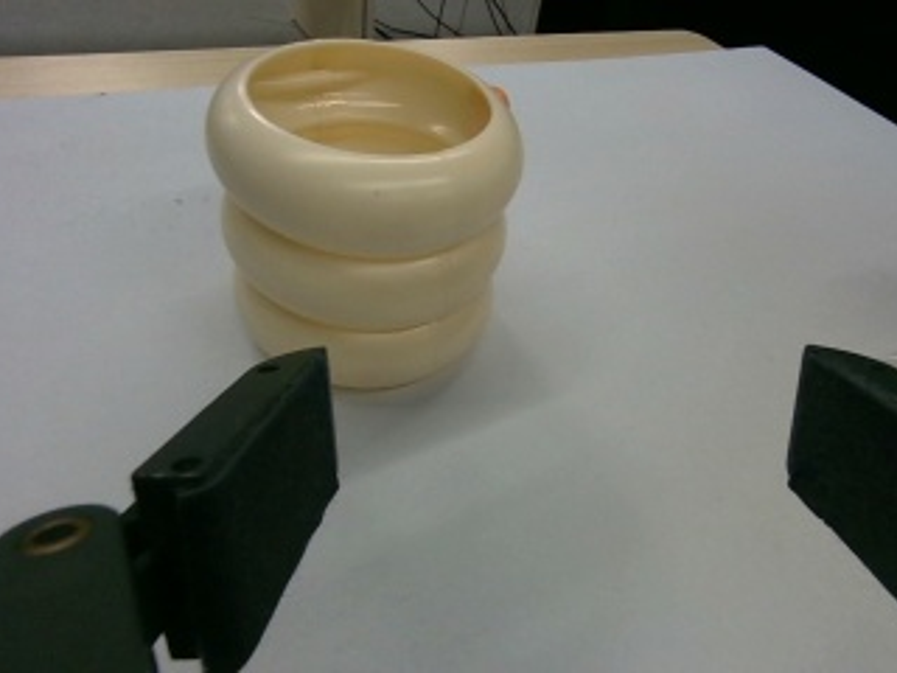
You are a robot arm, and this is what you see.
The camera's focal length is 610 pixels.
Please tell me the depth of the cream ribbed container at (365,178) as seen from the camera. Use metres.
0.180
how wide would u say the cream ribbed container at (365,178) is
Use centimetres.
9.6
